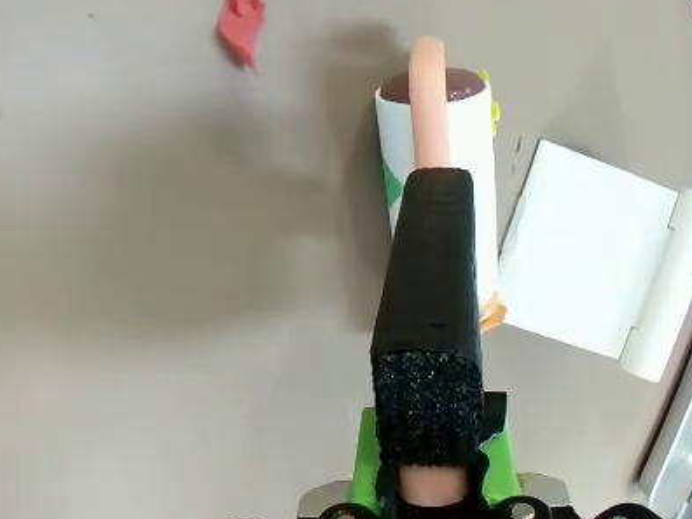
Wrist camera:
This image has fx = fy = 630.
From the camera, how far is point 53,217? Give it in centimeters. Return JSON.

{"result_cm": 18.6}

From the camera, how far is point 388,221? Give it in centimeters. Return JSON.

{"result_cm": 27.7}

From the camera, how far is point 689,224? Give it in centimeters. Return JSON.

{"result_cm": 30.7}

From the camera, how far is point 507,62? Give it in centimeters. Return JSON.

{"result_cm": 29.4}

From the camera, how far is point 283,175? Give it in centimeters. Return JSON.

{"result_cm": 23.6}

